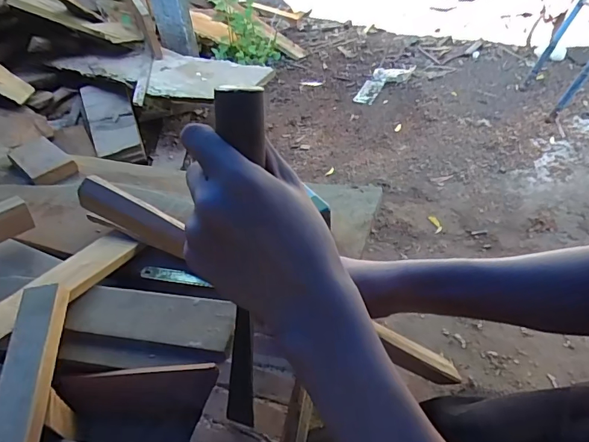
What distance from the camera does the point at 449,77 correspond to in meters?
2.566

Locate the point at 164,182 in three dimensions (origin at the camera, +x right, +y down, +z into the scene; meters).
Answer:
(-0.232, -0.069, 0.786)

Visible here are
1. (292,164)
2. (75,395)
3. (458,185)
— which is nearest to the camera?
(75,395)

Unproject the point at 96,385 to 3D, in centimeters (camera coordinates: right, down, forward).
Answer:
(-20.8, 17.2, 46.5)

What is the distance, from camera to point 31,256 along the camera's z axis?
636 millimetres

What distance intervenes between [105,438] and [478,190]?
1643mm

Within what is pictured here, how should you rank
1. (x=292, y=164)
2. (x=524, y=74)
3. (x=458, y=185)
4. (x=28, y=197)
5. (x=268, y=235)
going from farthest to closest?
1. (x=524, y=74)
2. (x=292, y=164)
3. (x=458, y=185)
4. (x=28, y=197)
5. (x=268, y=235)

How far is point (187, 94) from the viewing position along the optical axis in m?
1.770

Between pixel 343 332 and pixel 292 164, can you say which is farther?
pixel 292 164

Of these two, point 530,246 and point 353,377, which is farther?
point 530,246

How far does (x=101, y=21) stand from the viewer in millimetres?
2010

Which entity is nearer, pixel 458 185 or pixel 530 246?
pixel 530 246

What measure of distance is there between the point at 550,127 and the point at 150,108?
6.219ft

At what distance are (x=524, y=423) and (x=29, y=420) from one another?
438 mm

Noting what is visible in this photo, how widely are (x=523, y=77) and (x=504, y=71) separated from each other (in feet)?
0.440

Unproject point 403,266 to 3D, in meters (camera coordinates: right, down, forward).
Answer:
(0.104, 0.043, 0.421)

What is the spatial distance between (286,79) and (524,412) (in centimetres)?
257.4

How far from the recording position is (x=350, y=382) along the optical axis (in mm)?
252

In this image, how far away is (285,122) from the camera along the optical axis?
2336mm

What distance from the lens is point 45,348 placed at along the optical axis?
16.42 inches

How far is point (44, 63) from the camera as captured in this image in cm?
203.1

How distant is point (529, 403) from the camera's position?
43.2cm

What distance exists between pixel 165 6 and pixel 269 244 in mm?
2256
